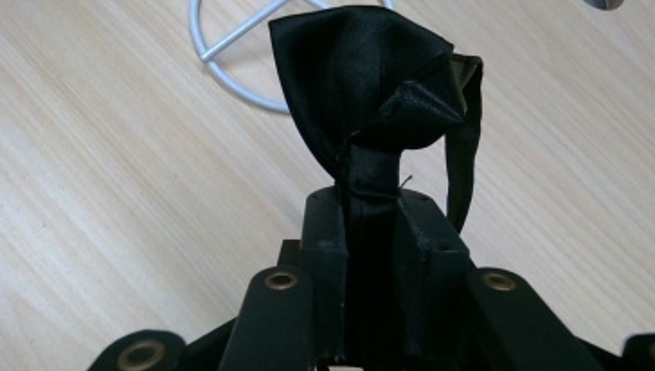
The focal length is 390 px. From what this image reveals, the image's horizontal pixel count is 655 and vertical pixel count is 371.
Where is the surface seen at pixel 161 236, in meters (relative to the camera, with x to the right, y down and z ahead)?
(-0.091, 0.028, 0.215)

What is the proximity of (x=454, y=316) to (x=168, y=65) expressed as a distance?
23.2 centimetres

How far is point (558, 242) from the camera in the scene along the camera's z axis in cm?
25.5

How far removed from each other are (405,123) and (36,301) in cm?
20.9

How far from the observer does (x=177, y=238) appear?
216 mm

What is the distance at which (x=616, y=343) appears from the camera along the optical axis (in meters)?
0.24

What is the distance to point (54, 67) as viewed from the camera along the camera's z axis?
232 mm

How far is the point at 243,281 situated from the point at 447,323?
15.8 cm

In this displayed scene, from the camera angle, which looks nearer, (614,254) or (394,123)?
(394,123)

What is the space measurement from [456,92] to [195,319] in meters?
0.18

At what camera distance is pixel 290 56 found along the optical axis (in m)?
0.09

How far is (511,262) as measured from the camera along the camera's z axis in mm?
245

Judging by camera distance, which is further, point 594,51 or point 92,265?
point 594,51

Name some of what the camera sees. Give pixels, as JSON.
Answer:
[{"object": "black satin bow tie", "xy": [366, 80]}]

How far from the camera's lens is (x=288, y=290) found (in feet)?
0.23

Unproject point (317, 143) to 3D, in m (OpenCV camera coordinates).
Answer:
(-0.002, -0.010, 0.097)

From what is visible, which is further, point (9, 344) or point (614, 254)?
point (614, 254)

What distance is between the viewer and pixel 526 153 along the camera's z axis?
0.27m
